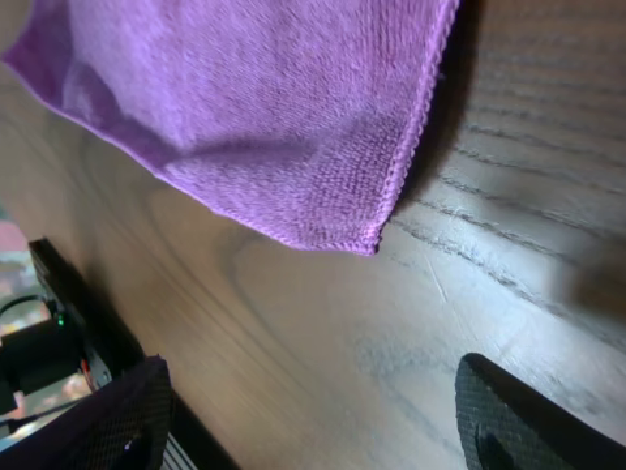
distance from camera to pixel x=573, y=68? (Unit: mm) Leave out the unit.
86
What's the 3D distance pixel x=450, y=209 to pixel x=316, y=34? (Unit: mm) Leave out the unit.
65
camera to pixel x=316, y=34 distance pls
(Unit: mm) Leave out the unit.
126
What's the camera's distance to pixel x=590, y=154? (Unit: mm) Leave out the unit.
88
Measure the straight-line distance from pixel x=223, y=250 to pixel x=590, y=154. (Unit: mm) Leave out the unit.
163
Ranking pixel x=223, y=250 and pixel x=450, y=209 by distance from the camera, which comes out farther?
pixel x=223, y=250
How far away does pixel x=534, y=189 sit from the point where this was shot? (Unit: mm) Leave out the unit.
98
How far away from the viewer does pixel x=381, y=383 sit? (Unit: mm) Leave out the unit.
155
